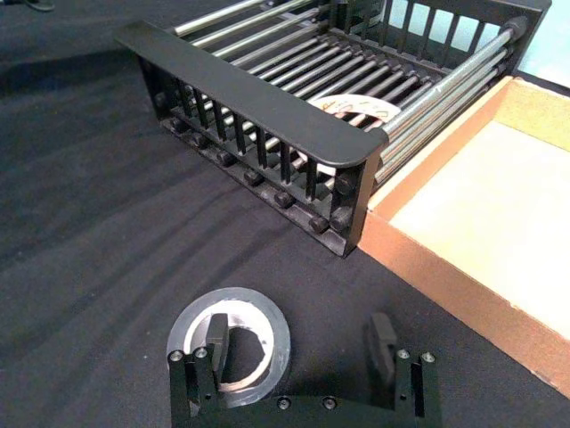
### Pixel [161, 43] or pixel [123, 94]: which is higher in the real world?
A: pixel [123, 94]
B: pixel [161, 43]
B: pixel [161, 43]

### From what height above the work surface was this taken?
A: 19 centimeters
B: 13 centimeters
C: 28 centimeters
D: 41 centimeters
A: 19 centimeters

